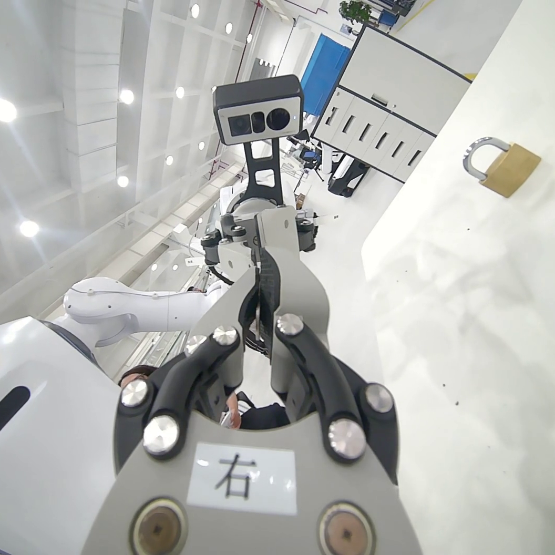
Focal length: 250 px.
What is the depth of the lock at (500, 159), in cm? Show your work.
Physical size ≈ 4.2 cm
Edge pixels: (485, 186), (510, 144)
Size in the image = √((510 - 485)² + (186 - 144)²) = 49 px
Depth = focal length × physical size / size in the image = 250 × 4.2 / 49 = 21.4 cm
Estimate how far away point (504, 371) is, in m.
0.179
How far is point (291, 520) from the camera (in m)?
0.047
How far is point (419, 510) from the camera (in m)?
0.193
